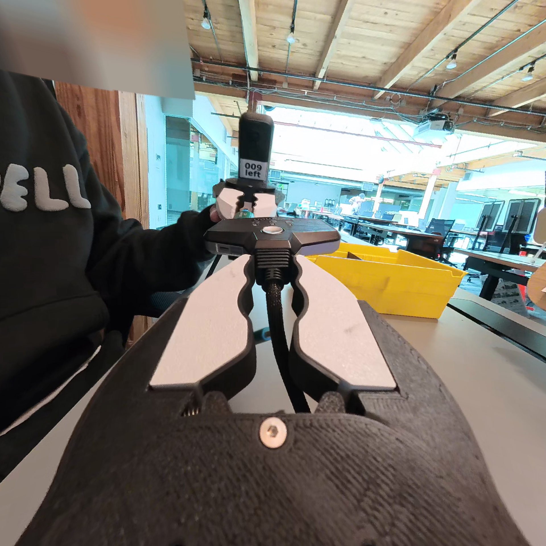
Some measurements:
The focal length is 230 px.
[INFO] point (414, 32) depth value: 3.256 m
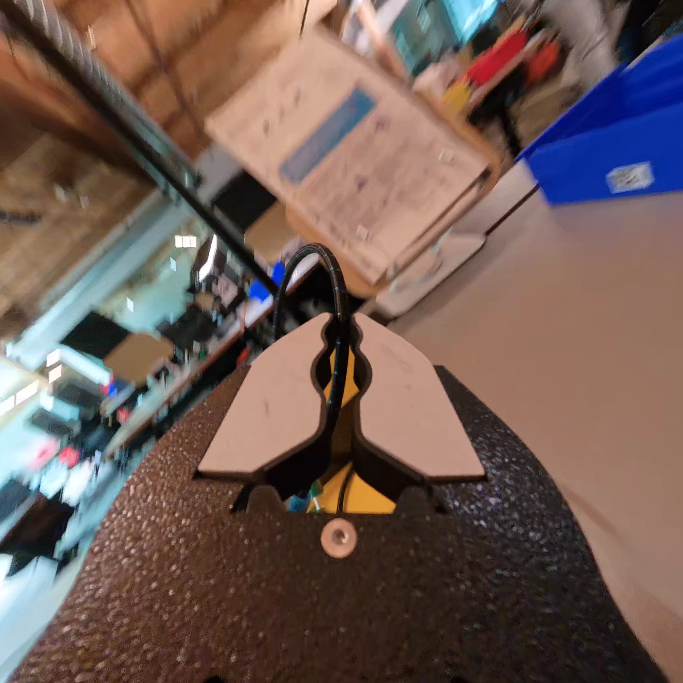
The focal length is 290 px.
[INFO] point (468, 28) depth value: 4.920 m
